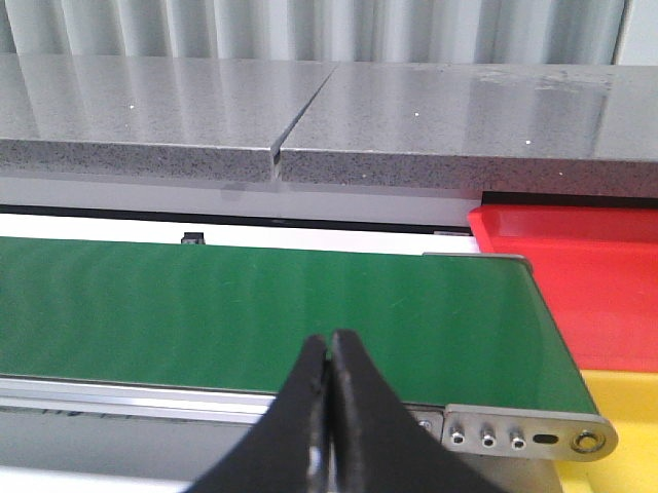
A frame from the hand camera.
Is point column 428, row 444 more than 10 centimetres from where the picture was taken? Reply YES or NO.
NO
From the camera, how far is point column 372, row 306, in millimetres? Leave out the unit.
323
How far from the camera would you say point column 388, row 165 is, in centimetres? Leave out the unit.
52.4
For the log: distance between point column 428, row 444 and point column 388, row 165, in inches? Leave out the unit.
18.3
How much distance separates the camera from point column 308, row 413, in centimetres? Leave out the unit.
8.1
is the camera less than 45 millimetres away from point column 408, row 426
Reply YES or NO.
NO
